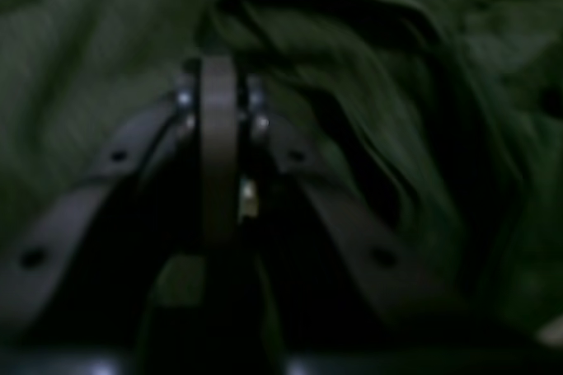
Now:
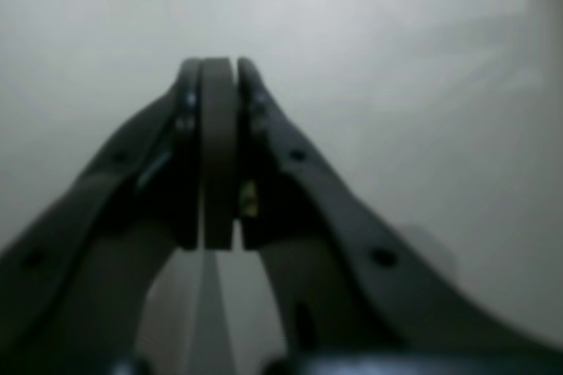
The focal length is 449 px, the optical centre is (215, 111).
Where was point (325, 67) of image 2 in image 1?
out of view
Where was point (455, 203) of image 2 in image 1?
out of view
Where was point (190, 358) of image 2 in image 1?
out of view
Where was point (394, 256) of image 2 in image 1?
on the gripper
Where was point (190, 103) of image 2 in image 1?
on the gripper
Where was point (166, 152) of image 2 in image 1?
on the gripper
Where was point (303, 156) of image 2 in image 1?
on the gripper
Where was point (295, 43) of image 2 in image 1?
out of view
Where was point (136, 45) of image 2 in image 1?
out of view
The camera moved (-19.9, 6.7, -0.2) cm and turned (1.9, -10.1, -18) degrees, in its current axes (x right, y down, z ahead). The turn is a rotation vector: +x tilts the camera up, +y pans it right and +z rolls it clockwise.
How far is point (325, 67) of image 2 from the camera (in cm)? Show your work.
In image 1: out of view, so can't triangulate
Depth ≈ 14.2 cm
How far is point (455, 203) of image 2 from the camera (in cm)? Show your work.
In image 1: out of view, so can't triangulate
Depth ≈ 13.9 cm
